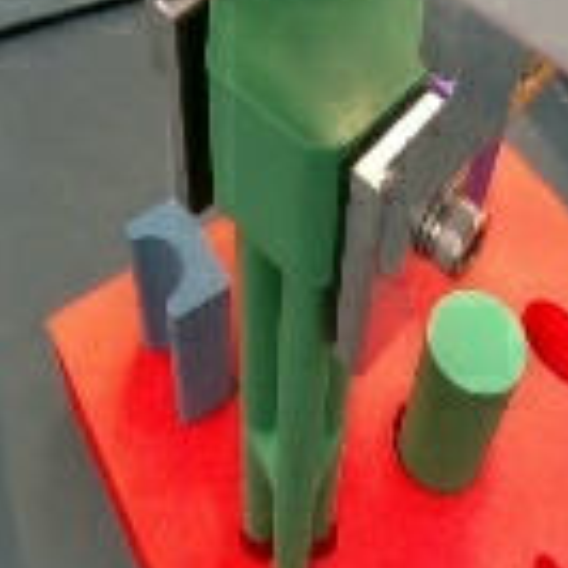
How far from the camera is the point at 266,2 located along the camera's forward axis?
0.438ft

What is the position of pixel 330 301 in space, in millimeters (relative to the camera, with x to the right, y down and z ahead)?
(10, 3, 142)

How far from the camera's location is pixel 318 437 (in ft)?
0.547

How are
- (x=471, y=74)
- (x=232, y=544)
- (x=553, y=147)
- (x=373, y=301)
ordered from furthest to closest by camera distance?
1. (x=553, y=147)
2. (x=232, y=544)
3. (x=373, y=301)
4. (x=471, y=74)

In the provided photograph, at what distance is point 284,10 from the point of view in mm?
132

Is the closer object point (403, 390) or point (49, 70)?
point (403, 390)

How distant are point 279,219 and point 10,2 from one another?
39.7 cm

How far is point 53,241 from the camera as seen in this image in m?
0.369

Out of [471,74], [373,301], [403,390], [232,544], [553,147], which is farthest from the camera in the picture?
[553,147]

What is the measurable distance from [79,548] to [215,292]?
12.1 centimetres

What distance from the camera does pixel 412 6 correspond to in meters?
0.133

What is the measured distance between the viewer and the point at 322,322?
14.5cm

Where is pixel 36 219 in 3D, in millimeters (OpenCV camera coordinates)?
(-141, -27, 377)

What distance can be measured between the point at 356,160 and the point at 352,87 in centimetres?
1.0

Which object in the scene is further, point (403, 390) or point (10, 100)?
point (10, 100)

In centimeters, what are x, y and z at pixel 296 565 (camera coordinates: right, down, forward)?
(0.4, 6.5, 19.8)

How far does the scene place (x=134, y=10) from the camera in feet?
1.576

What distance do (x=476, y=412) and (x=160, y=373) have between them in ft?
0.406

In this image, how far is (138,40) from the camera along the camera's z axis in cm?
46.3

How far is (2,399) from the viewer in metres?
0.317

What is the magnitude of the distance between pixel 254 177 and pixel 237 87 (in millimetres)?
13

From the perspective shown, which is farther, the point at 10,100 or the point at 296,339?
the point at 10,100

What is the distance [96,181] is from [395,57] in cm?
29.9
